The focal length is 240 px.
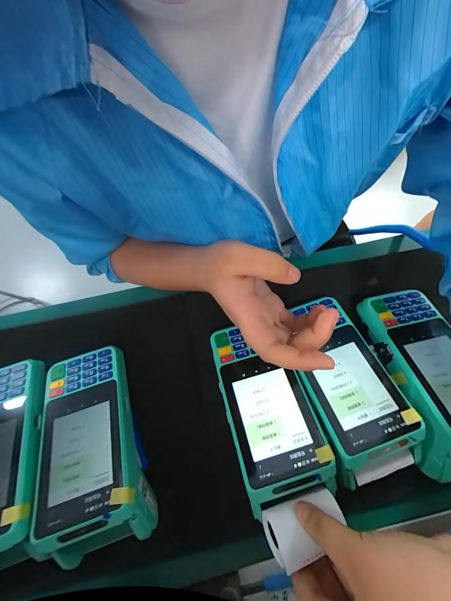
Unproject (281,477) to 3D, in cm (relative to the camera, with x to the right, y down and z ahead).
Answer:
(4.4, 13.9, 19.0)

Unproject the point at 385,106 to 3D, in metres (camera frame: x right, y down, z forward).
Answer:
(0.098, -0.119, 0.148)

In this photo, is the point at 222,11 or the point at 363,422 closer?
the point at 222,11

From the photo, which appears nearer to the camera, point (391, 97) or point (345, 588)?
point (391, 97)

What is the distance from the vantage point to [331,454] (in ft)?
0.632

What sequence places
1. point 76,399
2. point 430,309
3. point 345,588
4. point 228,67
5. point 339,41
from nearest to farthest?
1. point 339,41
2. point 228,67
3. point 345,588
4. point 76,399
5. point 430,309

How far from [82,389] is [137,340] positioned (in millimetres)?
107

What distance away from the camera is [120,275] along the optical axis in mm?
317

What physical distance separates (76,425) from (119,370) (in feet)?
0.186

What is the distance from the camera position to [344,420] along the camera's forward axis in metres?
0.207

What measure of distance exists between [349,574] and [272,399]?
0.359 feet

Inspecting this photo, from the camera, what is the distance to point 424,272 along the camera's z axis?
28.2 cm

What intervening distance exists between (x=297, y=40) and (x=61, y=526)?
1.132 ft

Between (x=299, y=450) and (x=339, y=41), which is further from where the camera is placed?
(x=299, y=450)

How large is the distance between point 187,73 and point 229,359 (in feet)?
0.719

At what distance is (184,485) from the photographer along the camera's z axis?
0.823 ft

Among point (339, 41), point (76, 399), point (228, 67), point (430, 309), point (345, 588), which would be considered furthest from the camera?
point (430, 309)

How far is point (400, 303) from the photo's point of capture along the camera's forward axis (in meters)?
0.259

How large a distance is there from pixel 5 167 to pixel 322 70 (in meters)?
0.203

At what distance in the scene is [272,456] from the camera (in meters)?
0.197

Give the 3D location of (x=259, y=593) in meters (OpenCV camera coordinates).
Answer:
(0.032, 0.273, 0.224)

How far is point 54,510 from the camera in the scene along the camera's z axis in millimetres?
186

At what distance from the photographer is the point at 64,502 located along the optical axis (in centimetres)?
18.8
